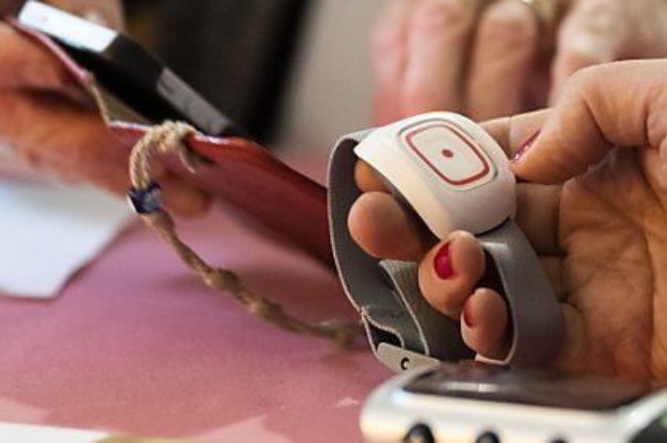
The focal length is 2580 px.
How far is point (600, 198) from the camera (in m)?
0.78
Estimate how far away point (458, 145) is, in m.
0.76
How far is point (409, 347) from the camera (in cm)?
77.3
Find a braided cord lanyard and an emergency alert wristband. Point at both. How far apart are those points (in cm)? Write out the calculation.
Braided cord lanyard: pixel (206, 270), depth ≈ 84.7 cm
Emergency alert wristband: pixel (447, 206), depth ≈ 74.7 cm
Gap in the image plane ≈ 7.6 cm
Depth gap = 84.7 − 74.7 = 10.0 cm
Distance = √(gap in the image plane² + depth gap²) = √(7.6² + 10.0²) = 12.6 cm
